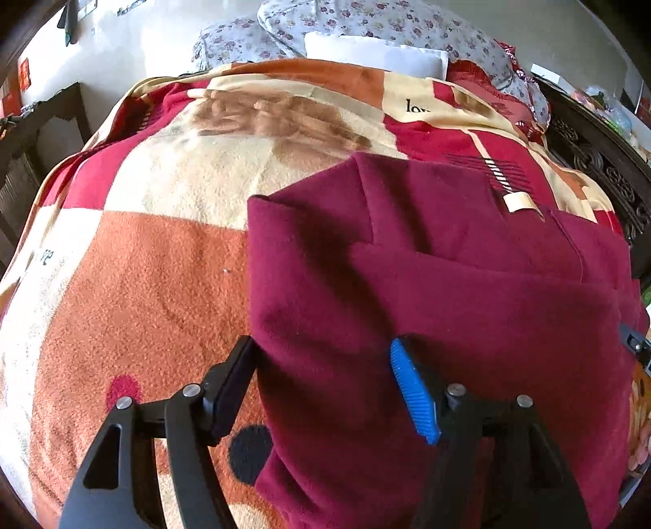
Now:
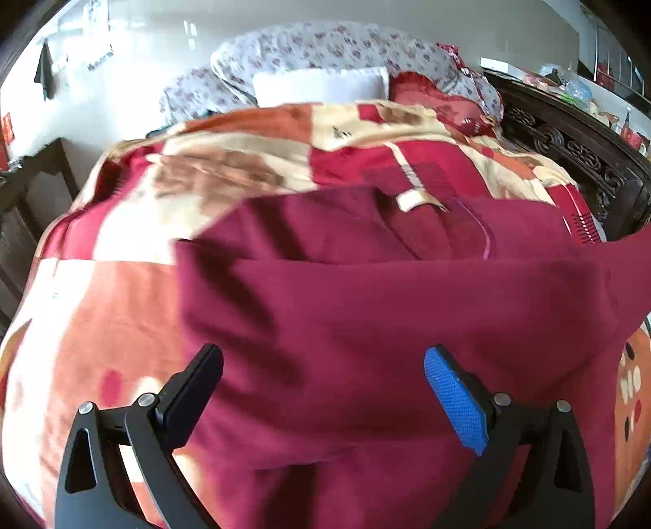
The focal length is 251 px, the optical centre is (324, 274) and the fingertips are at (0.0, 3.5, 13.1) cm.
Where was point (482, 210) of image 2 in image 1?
[567, 226]
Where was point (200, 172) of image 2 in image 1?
[260, 113]
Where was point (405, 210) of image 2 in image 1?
[511, 211]
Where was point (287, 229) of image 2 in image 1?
[415, 208]
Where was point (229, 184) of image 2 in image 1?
[302, 133]
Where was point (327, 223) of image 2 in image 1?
[459, 210]
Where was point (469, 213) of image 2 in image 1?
[560, 227]
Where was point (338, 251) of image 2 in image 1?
[471, 249]
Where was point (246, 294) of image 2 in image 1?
[362, 291]
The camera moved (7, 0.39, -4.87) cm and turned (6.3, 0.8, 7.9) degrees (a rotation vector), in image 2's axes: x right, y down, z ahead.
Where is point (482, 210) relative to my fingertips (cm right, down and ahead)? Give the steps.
Same point in image 1: (567, 226)
Lens distortion: too large to triangulate
Depth by eye ≈ 20.7 cm
Right of the camera ≈ 15.7 cm
Down from the camera ≈ -6.3 cm
Offset = (right, down, depth) - fingertips = (15.7, -6.3, 20.7) - (0.0, 3.5, 13.1) = (15.7, -9.8, 7.6) cm
Is that point where the fingertips would close? no
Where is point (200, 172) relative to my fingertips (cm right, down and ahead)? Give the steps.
Same point in image 1: (260, 113)
Lens distortion: too large to triangulate
Depth by eye ≈ 26.6 cm
Right of the camera ≈ -15.4 cm
Down from the camera ≈ -12.7 cm
Offset = (right, down, depth) - fingertips = (-15.4, -12.7, 26.6) - (0.0, 3.5, 13.1) = (-15.4, -16.2, 13.5) cm
Is that point where the fingertips would close? no
